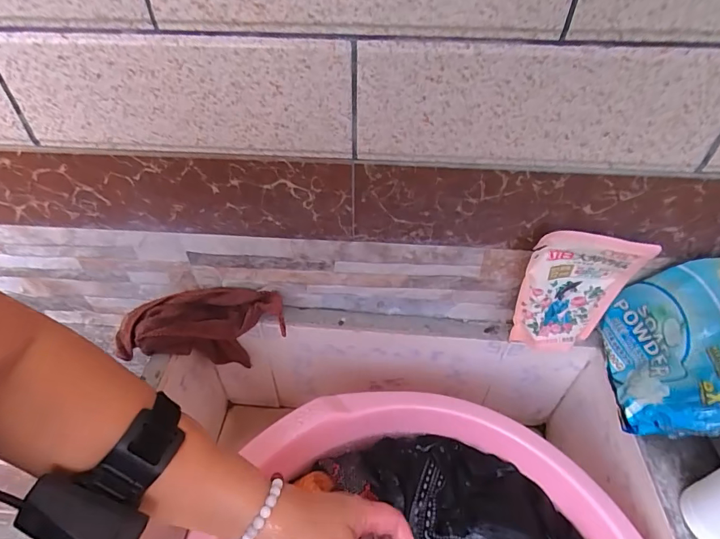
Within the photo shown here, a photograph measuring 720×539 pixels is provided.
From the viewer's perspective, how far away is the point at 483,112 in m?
0.344

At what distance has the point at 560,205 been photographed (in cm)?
40.2

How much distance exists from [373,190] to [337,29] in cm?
14.3

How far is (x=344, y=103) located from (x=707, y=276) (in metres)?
0.376

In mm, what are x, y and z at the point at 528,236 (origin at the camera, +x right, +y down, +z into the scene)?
(174, -34, 432)

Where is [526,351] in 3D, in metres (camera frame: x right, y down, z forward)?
(0.205, 0.100, 0.513)

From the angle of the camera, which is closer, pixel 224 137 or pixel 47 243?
pixel 224 137

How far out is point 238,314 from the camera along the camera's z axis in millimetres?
516

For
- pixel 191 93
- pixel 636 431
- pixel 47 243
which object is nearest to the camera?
pixel 191 93

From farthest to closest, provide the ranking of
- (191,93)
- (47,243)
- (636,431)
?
(47,243) > (636,431) > (191,93)

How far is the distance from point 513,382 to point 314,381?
0.275 metres

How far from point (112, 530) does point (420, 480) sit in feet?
0.920

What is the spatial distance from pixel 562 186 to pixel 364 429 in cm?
31.8

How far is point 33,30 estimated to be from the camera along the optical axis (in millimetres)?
326

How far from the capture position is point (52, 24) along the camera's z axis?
1.058 ft

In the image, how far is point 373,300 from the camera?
0.521 m

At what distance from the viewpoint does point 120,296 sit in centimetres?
55.3

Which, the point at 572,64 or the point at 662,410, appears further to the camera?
the point at 662,410

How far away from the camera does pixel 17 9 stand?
1.037ft

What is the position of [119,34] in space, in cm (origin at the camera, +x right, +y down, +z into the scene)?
(-18.6, -18.1, 32.3)

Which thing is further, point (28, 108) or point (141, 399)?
point (28, 108)

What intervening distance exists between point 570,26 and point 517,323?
29.8 cm

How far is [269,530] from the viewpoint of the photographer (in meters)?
0.295
